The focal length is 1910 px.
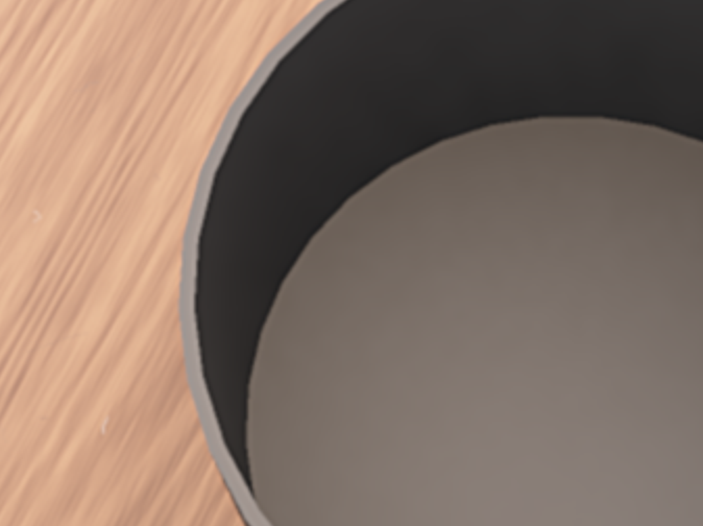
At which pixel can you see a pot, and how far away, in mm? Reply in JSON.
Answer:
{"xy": [616, 284], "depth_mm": 467}

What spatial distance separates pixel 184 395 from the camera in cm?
46.4

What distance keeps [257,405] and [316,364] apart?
0.057ft

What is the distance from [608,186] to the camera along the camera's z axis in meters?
0.48

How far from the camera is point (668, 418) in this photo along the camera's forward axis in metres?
0.45

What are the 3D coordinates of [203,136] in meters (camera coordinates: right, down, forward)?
(-0.038, -0.032, 0.490)

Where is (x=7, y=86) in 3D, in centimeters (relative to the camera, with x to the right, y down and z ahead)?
(-9.0, -4.6, 49.8)

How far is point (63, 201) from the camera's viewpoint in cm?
48.5

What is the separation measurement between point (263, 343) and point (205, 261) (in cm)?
8.1

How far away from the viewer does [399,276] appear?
46.9 cm

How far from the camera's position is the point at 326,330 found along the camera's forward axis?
0.47m

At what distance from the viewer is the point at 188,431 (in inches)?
18.15

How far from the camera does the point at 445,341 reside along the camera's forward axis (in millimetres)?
463

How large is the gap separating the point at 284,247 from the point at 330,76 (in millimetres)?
55
